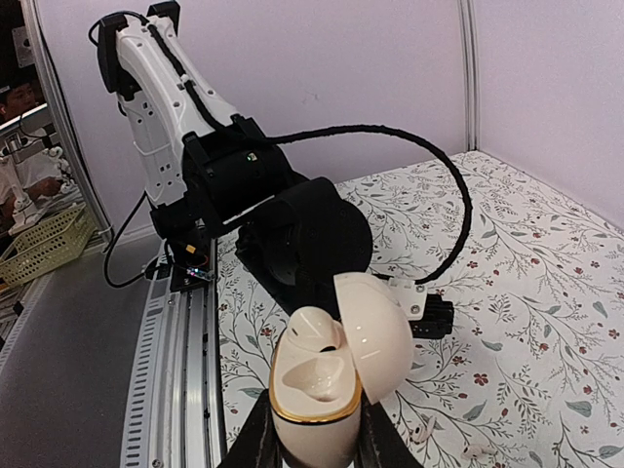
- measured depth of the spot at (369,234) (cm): 22
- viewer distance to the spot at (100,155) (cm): 66
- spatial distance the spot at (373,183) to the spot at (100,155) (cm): 64
